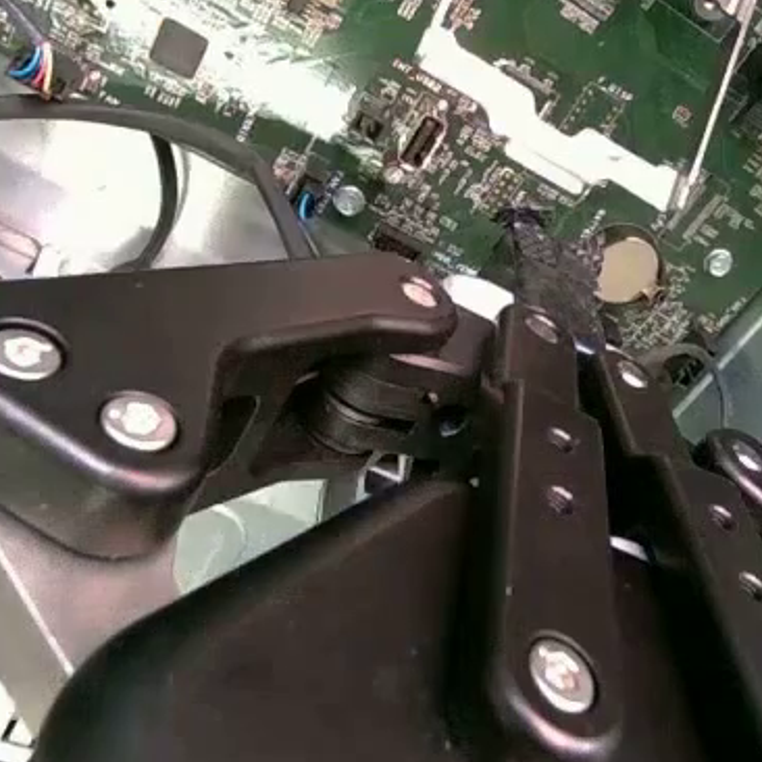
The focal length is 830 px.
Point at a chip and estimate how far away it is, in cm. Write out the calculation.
Location: (178, 46)
Edges: (156, 37), (201, 60)
Apparent size = √((201 − 156)² + (60 − 37)²) = 51 px
True size ≈ 1.4 cm
Distance = focal length × true size / apparent size = 830 × 1.4 / 51 = 22.8 cm
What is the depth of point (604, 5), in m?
0.250
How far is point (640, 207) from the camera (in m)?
0.285
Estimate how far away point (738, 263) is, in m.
0.301
